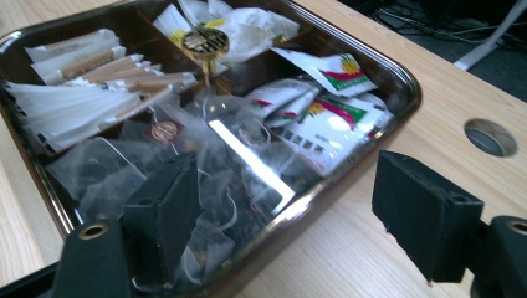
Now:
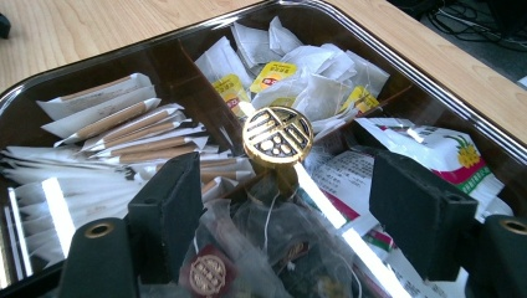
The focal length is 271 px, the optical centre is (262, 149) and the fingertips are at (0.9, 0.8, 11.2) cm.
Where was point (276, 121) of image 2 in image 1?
[205, 36]
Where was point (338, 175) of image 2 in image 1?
[263, 91]
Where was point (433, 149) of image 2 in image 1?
[322, 60]
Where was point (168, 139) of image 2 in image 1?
[132, 71]
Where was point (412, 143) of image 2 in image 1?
[308, 57]
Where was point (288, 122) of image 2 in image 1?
[213, 36]
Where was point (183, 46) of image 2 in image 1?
[140, 10]
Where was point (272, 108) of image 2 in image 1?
[202, 29]
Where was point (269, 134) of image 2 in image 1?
[200, 42]
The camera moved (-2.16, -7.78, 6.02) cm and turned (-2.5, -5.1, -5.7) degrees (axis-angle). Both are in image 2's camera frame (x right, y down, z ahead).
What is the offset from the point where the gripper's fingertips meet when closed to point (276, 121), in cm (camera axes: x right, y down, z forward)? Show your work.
Match in image 1: (205, 36)
Lens distortion: small
Corrected for the turn = (205, 36) rotated by (2.5, 5.1, 5.7) degrees = (241, 19)
Shift in y = 19 - 121 = -102 px
Pixels from centre = 19 - 149 = -130 px
Depth = (focal length * move down - pixels from centre * move ahead) / shift = (271 * (-7.78) - (-130) * 6.02) / (-102) = (-2108.38 - (-782.6)) / (-102) = -1325.78 / (-102) = 13.0 cm
Right of the camera = (x - centre x) * depth / focal length = (276 - 262) * 13.0 / 271 = 0.7 cm
Down from the camera = (y - centre y) * depth / focal length = (121 - 149) * 13.0 / 271 = -1.3 cm
Offset = (right, down, depth) - fingertips = (0.7, -1.3, 13.0) - (0.9, 0.8, 11.2) = (-0.2, -2.1, 1.8) cm
If I closed now, would that point be between the fingertips? no
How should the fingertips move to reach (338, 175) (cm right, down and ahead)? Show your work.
Match in image 1: (263, 91)
Lens distortion: small
Corrected for the turn = (263, 91) rotated by (2.5, 5.1, 5.7) degrees = (294, 80)
Shift in y = 80 - 175 = -95 px
Pixels from centre = 80 - 149 = -69 px
Depth = (focal length * move down - pixels from centre * move ahead) / shift = (271 * (-7.78) - (-69) * 6.02) / (-95) = (-2108.38 - (-415.38)) / (-95) = -1693 / (-95) = 17.8 cm
Right of the camera = (x - centre x) * depth / focal length = (338 - 262) * 17.8 / 271 = 5.0 cm
Down from the camera = (y - centre y) * depth / focal length = (175 - 149) * 17.8 / 271 = 1.7 cm
Offset = (right, down, depth) - fingertips = (5.0, 1.7, 17.8) - (0.9, 0.8, 11.2) = (4.1, 0.9, 6.6) cm
If I closed now, would that point be between the fingertips? no
